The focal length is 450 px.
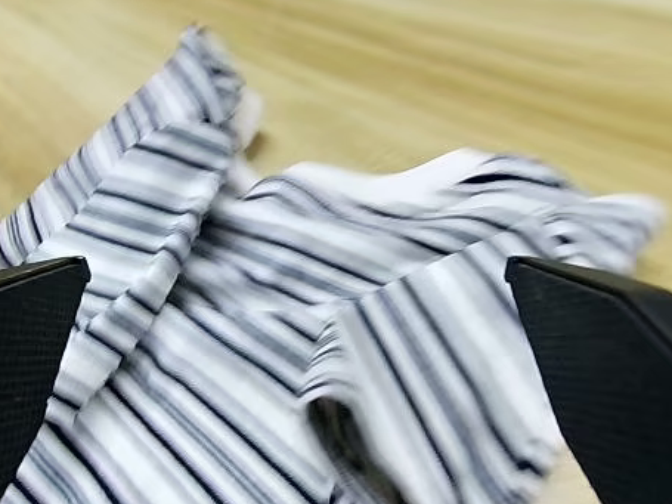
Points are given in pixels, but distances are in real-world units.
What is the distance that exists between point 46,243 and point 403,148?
17.5cm

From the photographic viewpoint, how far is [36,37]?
382 mm

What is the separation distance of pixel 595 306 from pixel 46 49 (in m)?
0.45

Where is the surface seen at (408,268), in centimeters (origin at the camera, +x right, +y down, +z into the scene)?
(2.7, 0.6, 17.1)

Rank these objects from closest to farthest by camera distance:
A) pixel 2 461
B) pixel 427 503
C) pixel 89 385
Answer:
1. pixel 2 461
2. pixel 427 503
3. pixel 89 385

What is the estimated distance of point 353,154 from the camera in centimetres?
22.3

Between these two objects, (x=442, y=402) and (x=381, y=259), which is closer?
(x=442, y=402)

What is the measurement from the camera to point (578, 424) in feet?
0.26

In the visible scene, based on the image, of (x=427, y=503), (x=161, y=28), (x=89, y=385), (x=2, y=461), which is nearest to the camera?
(x=2, y=461)

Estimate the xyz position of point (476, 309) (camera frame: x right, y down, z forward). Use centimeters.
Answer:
(4.6, 1.9, 15.1)

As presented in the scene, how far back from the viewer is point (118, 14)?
38.5 centimetres

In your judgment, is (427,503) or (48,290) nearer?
(48,290)

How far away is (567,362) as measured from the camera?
0.08 meters

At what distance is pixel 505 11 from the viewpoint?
0.28m

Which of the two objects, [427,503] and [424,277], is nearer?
[427,503]

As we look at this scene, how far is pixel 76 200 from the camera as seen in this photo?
214mm

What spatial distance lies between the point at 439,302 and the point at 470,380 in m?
0.03

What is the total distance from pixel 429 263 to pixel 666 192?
0.315ft

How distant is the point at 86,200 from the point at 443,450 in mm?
190

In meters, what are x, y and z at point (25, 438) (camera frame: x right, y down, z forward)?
(-0.053, 0.032, 0.074)

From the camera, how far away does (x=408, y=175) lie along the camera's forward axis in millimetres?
204

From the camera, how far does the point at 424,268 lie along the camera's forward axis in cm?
16.4

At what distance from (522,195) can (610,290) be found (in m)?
0.12
